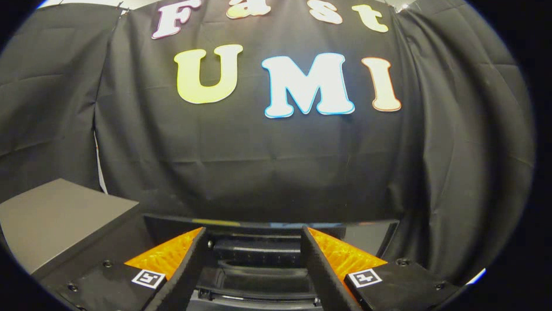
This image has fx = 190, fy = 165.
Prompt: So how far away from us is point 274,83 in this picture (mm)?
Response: 713 mm

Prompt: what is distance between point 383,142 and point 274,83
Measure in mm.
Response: 537 mm

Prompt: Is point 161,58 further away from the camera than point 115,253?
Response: yes

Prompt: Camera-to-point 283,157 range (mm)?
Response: 741 mm

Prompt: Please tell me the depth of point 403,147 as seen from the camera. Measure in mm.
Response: 752 mm

